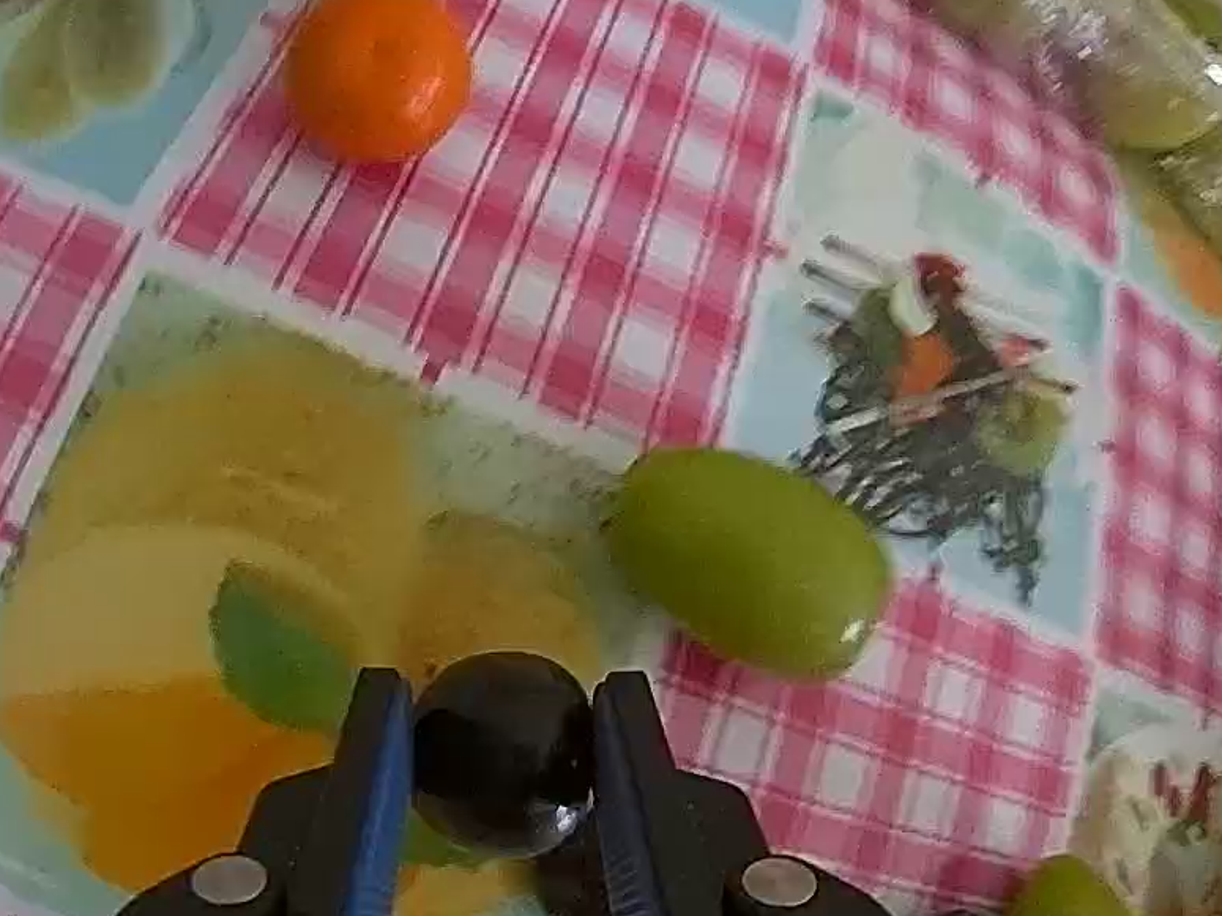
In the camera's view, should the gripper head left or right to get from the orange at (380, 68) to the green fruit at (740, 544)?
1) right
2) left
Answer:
1)
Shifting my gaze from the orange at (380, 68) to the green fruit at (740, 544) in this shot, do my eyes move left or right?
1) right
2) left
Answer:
1)
